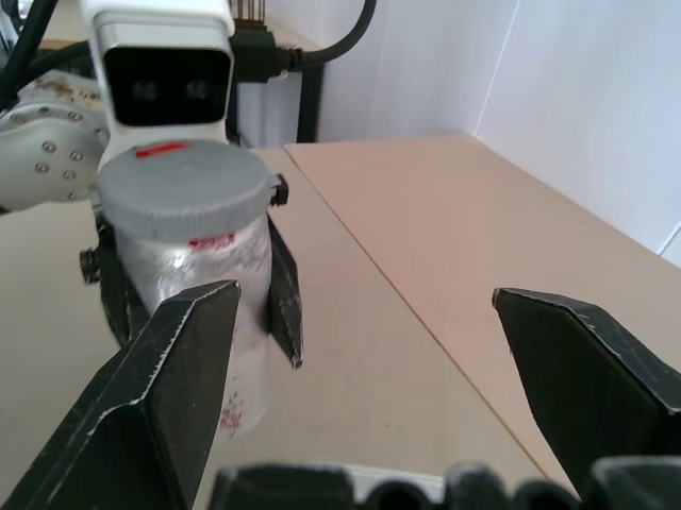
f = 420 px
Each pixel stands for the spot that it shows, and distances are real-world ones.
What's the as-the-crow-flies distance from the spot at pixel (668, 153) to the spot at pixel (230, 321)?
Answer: I get 27.6 in.
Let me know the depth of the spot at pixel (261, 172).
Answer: The depth is 5.3 in.
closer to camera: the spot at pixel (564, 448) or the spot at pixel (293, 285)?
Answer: That would be the spot at pixel (564, 448).
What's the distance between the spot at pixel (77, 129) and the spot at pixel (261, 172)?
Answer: roughly 5.0 in
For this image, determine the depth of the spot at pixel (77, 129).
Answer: Roughly 7.9 in from the viewpoint.
